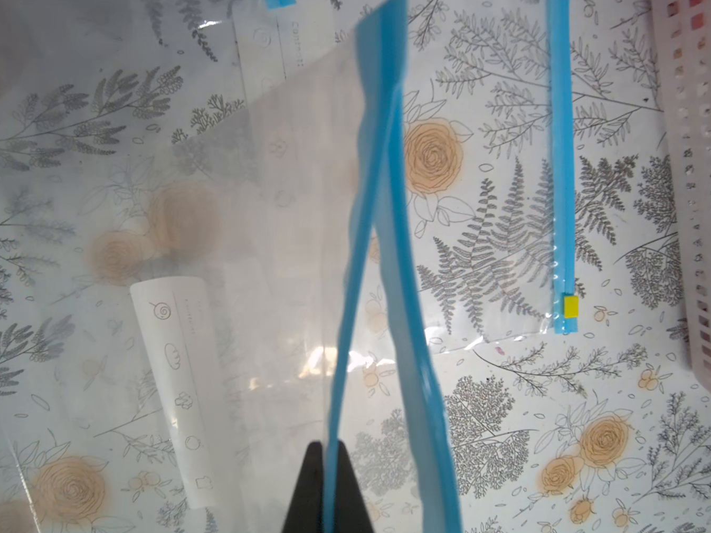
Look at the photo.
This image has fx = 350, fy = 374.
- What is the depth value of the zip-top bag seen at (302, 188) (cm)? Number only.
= 20.1
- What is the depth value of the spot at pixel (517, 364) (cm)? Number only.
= 25.6
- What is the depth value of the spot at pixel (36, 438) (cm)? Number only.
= 19.6
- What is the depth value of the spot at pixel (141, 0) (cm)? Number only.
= 16.5
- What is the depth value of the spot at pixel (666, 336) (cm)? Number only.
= 27.7
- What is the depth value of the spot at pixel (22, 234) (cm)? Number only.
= 17.4
